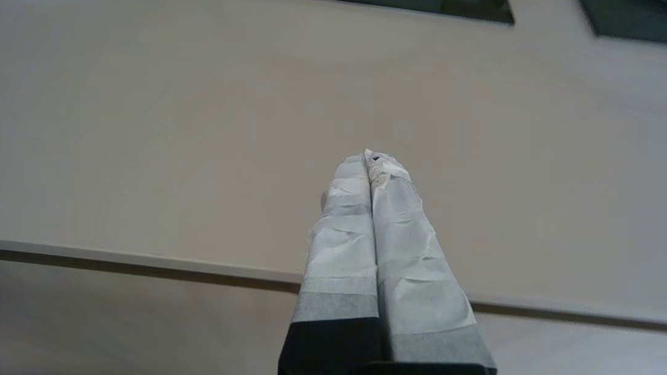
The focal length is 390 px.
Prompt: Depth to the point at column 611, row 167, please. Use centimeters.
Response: 28.7 centimeters or so.

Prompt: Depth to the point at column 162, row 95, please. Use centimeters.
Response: 28.5 centimeters or so.

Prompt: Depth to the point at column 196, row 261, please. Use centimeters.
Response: 22.0 centimeters or so.

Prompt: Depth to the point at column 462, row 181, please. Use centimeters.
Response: 26.7 centimeters or so.

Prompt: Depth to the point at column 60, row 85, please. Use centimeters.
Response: 28.3 centimeters or so.

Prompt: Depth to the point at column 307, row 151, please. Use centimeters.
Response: 26.8 centimeters or so.

